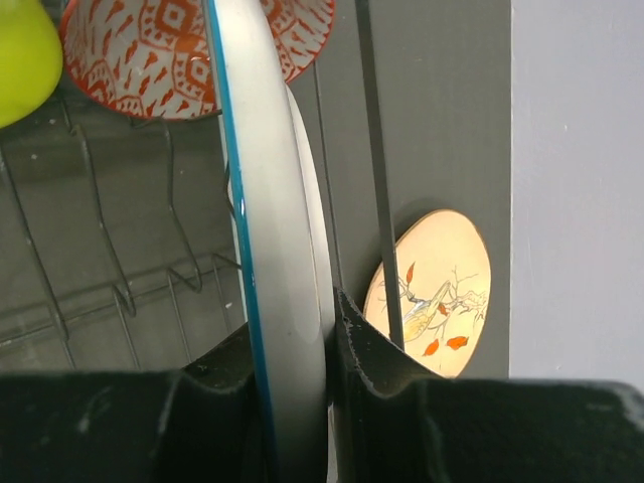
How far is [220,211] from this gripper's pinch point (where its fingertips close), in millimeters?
148

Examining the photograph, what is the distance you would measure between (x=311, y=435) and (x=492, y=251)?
0.481 metres

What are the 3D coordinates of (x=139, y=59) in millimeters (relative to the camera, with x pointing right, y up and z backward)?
(-94, 95, -201)

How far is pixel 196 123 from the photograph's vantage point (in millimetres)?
255

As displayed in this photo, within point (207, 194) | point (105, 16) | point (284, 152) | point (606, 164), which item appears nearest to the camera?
point (284, 152)

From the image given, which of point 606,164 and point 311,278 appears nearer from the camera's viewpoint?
point 311,278

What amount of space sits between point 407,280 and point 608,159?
0.841 ft

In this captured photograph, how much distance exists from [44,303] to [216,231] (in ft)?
0.354

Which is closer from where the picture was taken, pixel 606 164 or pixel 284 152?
pixel 284 152

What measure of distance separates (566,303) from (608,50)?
28.8 cm

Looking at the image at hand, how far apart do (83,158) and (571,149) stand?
47.7 cm

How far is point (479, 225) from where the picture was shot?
18.66 inches

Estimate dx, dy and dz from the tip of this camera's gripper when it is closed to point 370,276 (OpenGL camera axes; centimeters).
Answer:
(5.0, -1.0, -22.4)

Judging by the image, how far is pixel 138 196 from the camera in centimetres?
24.1

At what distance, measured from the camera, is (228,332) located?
29.2 centimetres

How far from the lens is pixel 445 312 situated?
17.38 inches

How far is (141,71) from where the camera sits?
0.202 m

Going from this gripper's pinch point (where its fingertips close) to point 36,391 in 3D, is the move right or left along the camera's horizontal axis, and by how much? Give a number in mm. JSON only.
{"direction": "left", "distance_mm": 21}

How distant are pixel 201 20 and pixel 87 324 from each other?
186 millimetres

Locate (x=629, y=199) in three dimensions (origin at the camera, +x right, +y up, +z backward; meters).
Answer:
(0.325, 0.048, -0.411)

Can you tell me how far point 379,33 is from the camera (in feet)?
1.107

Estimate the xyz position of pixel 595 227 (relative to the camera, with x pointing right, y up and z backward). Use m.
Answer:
(0.311, 0.019, -0.444)

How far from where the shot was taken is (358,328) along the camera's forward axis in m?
0.105

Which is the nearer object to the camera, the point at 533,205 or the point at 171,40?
the point at 171,40

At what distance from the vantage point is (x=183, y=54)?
21.5 cm

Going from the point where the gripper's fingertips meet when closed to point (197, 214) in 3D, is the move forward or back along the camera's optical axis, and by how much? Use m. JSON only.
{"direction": "forward", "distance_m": 0.116}

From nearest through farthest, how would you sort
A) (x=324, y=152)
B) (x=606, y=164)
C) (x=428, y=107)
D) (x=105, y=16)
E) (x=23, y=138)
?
(x=105, y=16), (x=23, y=138), (x=324, y=152), (x=428, y=107), (x=606, y=164)
